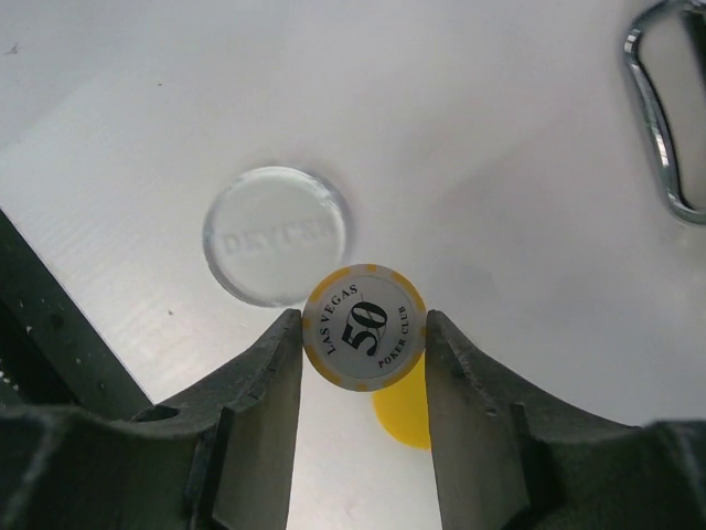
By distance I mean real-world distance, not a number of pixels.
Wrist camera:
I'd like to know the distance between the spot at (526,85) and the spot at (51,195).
22.8 cm
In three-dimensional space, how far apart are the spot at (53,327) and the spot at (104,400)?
4.2 cm
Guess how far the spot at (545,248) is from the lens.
21.8 cm
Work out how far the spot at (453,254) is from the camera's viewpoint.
21.9 cm
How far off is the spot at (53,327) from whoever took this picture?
22.5 cm
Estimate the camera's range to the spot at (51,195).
22.3 cm
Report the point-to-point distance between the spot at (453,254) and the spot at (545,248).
4.3 cm
